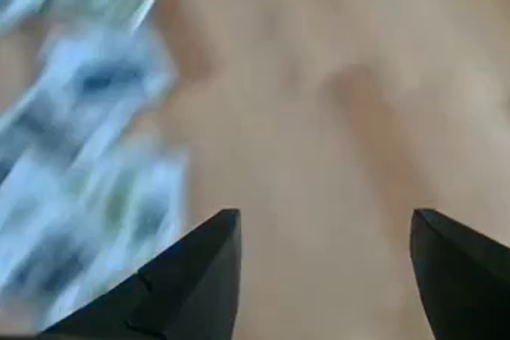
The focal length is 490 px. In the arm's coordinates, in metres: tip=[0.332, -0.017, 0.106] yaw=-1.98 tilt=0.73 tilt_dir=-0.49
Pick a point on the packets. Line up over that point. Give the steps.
Packets: at (20, 158)
Spot straight below the gripper: (292, 282)
Offset right in the image ≈ -0.123 m
Offset up in the image ≈ 0.050 m
Image right, in the arm's axes = (cos(yaw), sin(yaw)) = (cos(-1.98), sin(-1.98)) = (-0.398, -0.917)
Image up, in the arm's axes = (-sin(yaw), cos(yaw)) = (0.917, -0.398)
Move = offset right × image right + offset up × image up = -0.123 × (-0.398, -0.917) + 0.050 × (0.917, -0.398) = (0.095, 0.093) m
Target = tip + move = (0.332, -0.017) + (0.095, 0.093) = (0.427, 0.076) m
Distance to move = √(0.095² + 0.093²) = 0.133 m
Lined up already (within 0.02 m)? 0.133 ≥ 0.02, so no
